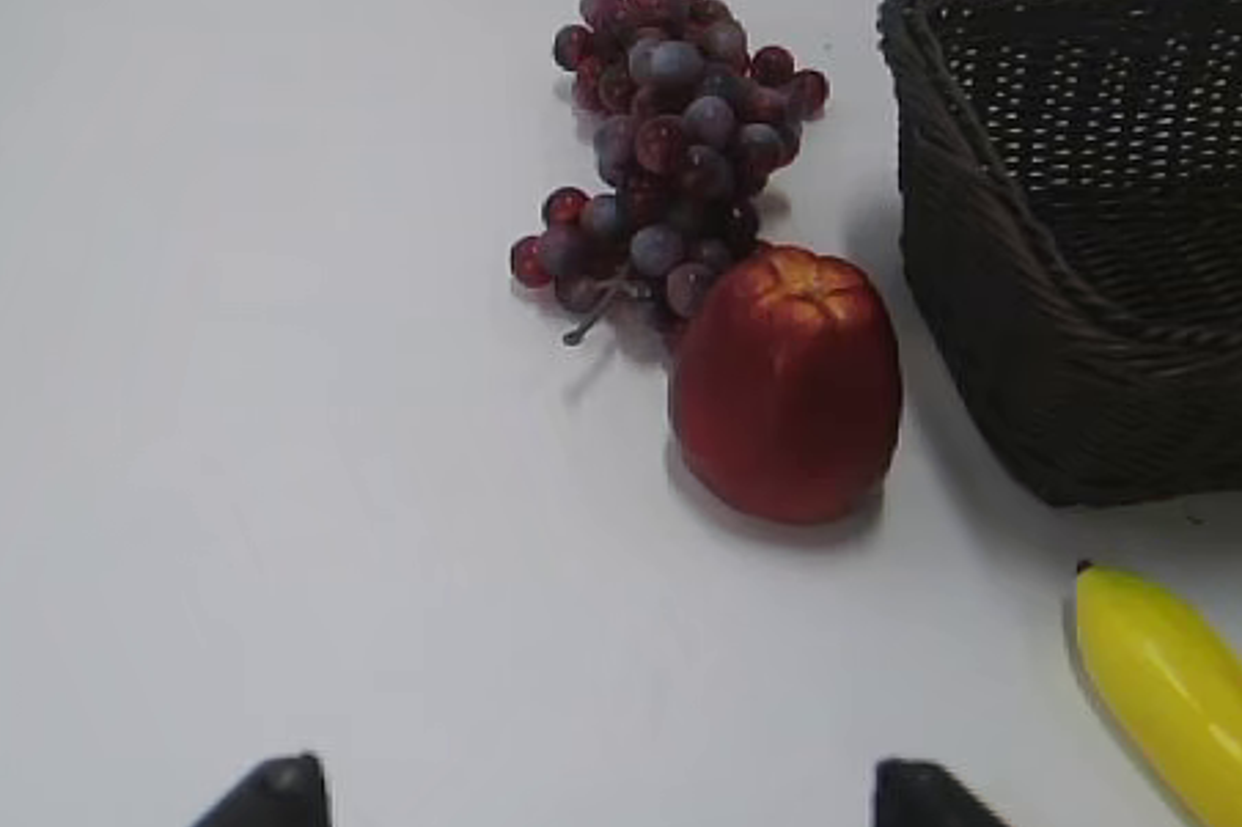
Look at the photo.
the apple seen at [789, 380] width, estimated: 73 mm
